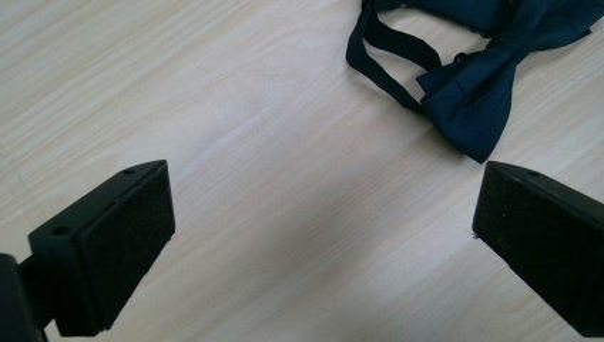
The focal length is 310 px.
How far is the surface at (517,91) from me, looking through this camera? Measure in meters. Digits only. 0.169
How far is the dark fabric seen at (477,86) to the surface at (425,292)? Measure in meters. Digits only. 0.106
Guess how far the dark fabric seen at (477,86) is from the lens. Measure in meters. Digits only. 0.147
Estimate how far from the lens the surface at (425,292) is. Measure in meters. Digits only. 0.158
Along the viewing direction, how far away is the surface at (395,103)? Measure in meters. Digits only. 0.172
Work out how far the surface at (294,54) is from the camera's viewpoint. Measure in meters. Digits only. 0.179
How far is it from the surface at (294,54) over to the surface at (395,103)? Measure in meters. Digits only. 0.064
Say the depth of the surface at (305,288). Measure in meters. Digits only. 0.162
